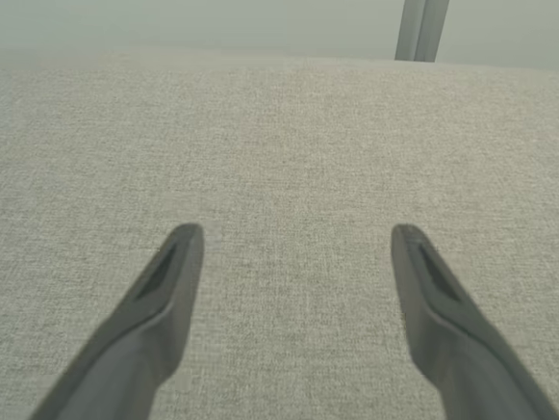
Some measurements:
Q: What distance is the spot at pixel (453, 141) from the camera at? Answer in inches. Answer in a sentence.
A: The z-distance from the camera to the spot at pixel (453, 141) is 12.0 in.
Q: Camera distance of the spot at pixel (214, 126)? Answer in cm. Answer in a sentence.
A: From the lens, the spot at pixel (214, 126) is about 31.6 cm away.
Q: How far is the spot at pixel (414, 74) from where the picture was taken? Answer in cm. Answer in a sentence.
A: From where the picture was taken, the spot at pixel (414, 74) is about 41.2 cm away.
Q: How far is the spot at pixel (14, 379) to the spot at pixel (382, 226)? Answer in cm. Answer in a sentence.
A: The spot at pixel (382, 226) lies at a distance from the spot at pixel (14, 379) of about 17.7 cm.
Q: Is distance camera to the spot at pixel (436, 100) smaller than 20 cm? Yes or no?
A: no
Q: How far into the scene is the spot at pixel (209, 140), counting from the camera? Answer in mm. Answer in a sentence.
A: Seen from the camera, the spot at pixel (209, 140) lies at a depth of 302 mm.
